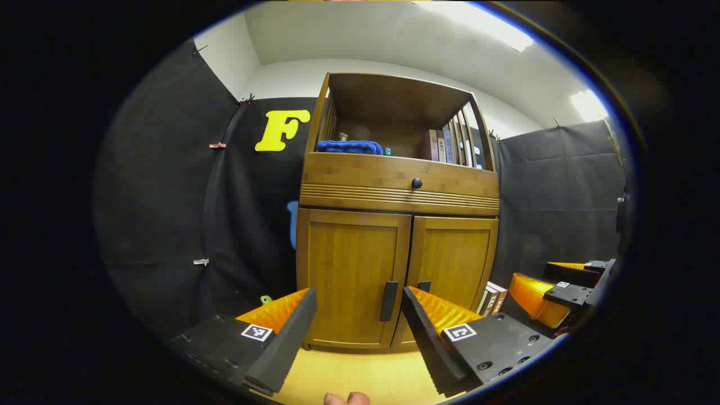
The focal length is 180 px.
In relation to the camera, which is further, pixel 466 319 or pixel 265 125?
pixel 265 125

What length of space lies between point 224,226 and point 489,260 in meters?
1.183

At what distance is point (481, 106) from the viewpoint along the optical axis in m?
1.195

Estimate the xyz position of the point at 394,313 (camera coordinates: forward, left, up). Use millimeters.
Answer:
(413, -100, -346)

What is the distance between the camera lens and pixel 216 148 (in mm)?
743

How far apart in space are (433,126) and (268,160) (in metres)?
0.931

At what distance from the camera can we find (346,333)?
0.414m

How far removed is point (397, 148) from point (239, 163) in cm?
86.2

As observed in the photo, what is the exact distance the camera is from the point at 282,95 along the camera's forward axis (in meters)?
0.970

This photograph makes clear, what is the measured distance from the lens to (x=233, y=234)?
795 millimetres

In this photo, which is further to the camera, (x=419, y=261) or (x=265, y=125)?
(x=265, y=125)

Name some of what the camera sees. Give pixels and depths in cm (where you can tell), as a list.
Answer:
- wooden shoe cabinet [396,185]: 43.5 cm
- floor [360,374]
- blue cloth [349,147]: 49.7 cm

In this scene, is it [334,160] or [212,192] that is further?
[212,192]

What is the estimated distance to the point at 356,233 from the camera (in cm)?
42.9

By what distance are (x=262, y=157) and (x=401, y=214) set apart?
82.7 centimetres

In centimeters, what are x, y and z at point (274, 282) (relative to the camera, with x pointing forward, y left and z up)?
(83.8, 46.9, -49.0)

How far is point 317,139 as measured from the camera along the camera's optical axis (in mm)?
519

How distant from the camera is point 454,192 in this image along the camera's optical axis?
42.8 centimetres
